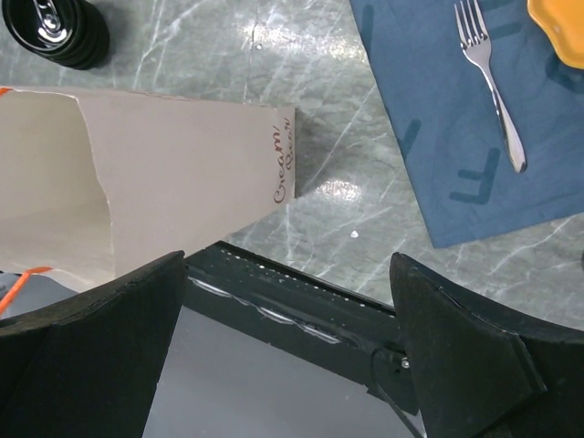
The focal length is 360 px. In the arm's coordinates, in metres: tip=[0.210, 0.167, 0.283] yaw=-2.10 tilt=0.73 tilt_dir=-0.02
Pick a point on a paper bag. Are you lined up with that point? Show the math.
Paper bag: pixel (119, 180)
Going straight down, the gripper lands at: (397, 175)
Offset right in the picture ≈ -0.107 m
Offset up in the picture ≈ 0.026 m
Picture right, in the arm's axes = (cos(yaw), sin(yaw)) = (cos(-2.10), sin(-2.10)) = (-0.505, -0.863)
Picture up, in the arm's axes = (-sin(yaw), cos(yaw)) = (0.863, -0.505)
Move = offset right × picture right + offset up × picture up = -0.107 × (-0.505, -0.863) + 0.026 × (0.863, -0.505) = (0.076, 0.079) m
Goal = tip + move = (0.210, 0.167) + (0.076, 0.079) = (0.286, 0.246) m
Length of the move = √(0.076² + 0.079²) = 0.110 m
Lined up (within 0.02 m)? 0.110 ≥ 0.02, so no
